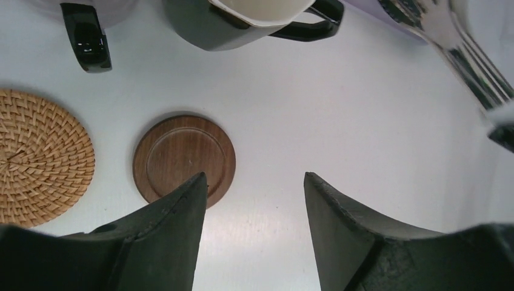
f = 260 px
From the fingertips, the nearer of the wooden coaster at [184, 148] and the wicker coaster at [47, 154] is the wooden coaster.
